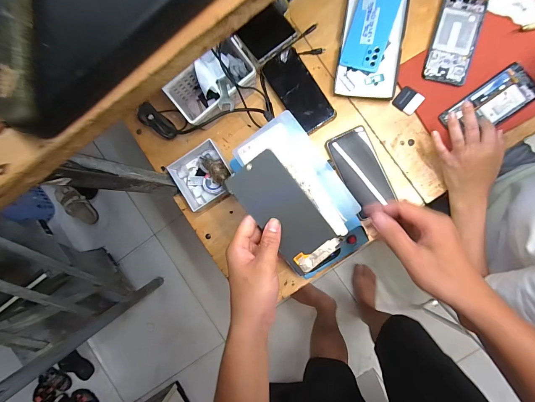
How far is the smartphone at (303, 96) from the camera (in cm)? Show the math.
Opposite edges: (275, 56), (320, 127)
Actual size across the view ≈ 16.3 cm
Size in pixels = √((320 − 275)² + (127 − 56)²) = 84 px
Focal length ≈ 280 px
Distance = focal length × actual size ÷ size in pixels = 280 × 16.3 ÷ 84 = 54.3 cm
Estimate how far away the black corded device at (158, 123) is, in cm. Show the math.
Opposite edges: (138, 106), (175, 137)
Actual size across the view ≈ 9.8 cm
Size in pixels = √((175 − 138)² + (137 − 106)²) = 48 px
Distance = focal length × actual size ÷ size in pixels = 280 × 9.8 ÷ 48 = 57.2 cm
